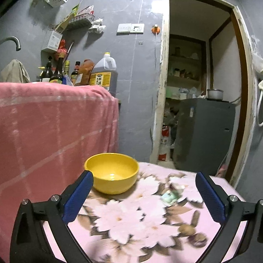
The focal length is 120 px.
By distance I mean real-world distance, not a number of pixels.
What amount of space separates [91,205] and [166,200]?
0.174 m

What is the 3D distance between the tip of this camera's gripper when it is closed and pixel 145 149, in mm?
622

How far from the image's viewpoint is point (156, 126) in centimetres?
71.2

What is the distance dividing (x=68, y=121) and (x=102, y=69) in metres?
0.403

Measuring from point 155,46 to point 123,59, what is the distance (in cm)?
21.6

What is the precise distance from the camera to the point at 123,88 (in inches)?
27.17

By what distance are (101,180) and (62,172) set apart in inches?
3.65

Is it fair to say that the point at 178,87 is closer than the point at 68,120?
No

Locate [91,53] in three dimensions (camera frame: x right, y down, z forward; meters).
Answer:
(-0.275, -0.516, 0.674)

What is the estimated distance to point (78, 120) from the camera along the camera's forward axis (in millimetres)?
287

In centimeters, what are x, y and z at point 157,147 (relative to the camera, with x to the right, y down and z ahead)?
(15.4, 9.6, 73.6)

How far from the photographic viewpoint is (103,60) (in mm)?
549

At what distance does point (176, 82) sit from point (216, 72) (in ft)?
2.293

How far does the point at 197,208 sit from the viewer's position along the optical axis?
216 millimetres

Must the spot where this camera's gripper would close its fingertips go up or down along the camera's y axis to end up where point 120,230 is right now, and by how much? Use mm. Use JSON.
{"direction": "down", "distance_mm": 136}

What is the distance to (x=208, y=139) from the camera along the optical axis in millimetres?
1012

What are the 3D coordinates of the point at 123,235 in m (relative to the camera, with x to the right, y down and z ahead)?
(-0.018, 0.178, 0.159)

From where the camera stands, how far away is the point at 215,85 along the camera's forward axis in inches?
54.77

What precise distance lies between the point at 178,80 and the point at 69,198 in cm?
212.0

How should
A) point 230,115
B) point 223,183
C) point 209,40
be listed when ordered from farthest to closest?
1. point 209,40
2. point 230,115
3. point 223,183

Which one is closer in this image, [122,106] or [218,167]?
[122,106]

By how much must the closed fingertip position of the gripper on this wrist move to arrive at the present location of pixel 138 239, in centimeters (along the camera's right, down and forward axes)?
(-0.5, 14.2, 2.1)

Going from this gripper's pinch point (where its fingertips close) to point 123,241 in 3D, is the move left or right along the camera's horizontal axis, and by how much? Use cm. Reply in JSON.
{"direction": "left", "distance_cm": 3.1}

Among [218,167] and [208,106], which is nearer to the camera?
[208,106]

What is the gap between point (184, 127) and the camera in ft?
4.087

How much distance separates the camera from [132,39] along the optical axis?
623 millimetres

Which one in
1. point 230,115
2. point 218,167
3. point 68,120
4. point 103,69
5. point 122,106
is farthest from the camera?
point 218,167
